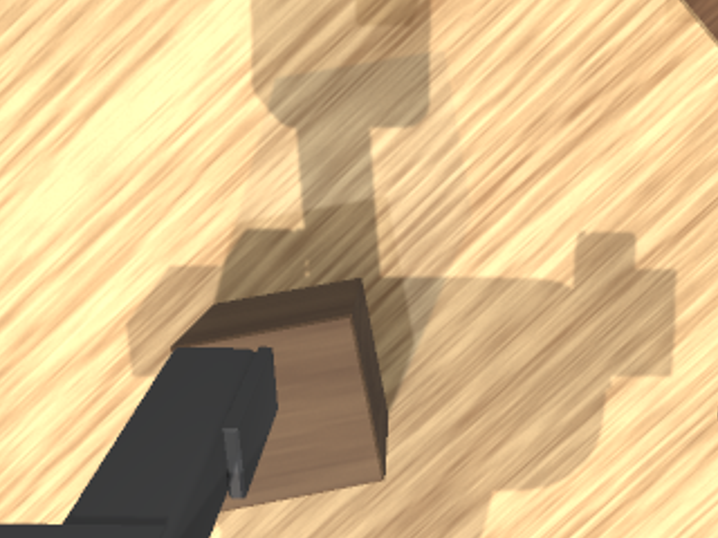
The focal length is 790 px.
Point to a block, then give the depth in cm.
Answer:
(310,386), 21.8 cm

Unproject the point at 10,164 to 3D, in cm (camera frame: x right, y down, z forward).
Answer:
(-10.6, -3.3, 26.0)

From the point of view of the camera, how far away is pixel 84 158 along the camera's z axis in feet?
0.85

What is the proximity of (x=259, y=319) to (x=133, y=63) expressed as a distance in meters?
0.09

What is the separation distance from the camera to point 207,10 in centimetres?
24.7

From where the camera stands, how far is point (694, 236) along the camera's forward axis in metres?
0.25

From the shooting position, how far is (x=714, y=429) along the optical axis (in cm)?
26.4

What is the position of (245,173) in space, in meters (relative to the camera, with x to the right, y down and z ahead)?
(-0.035, -0.030, 0.256)

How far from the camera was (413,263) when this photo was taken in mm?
259

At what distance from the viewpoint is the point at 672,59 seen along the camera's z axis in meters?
0.24

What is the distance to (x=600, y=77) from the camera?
0.24 meters

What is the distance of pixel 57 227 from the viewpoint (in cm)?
26.3
